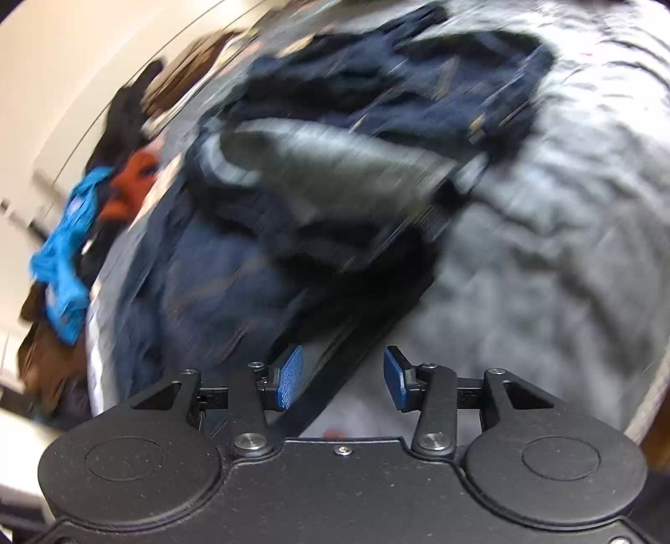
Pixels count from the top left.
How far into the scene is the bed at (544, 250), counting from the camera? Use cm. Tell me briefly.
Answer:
Estimated at 18 centimetres.
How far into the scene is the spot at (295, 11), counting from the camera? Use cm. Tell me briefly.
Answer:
Estimated at 110 centimetres.
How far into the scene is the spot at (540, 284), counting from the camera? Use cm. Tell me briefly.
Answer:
Estimated at 17 centimetres.
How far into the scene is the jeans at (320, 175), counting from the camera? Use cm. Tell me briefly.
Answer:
Estimated at 26 centimetres.
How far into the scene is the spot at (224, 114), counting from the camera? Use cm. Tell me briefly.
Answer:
Estimated at 46 centimetres.
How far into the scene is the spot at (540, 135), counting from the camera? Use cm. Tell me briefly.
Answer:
Estimated at 22 centimetres.
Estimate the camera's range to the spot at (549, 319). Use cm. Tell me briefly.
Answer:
Maybe 16 centimetres.
